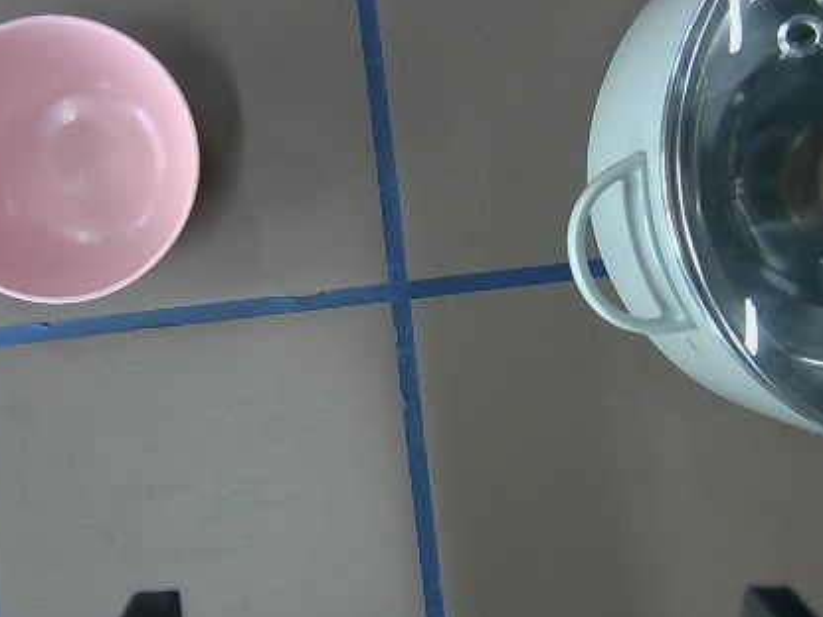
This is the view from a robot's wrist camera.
The camera is separated from the pot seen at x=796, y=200 by 401 mm.
Lining the jaws up with the pot requires a translation of 167 mm right and 67 mm up.
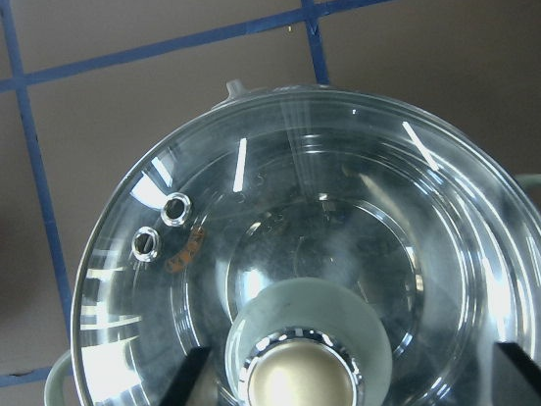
The camera is separated from the pot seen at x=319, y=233 by 298 mm.
Lining the jaws up with the pot requires a translation of 11 mm left and 15 mm up.
